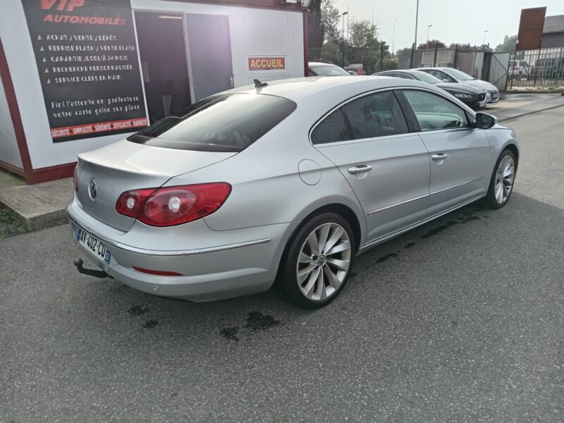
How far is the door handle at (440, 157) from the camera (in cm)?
308.9
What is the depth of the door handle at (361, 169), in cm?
252.7
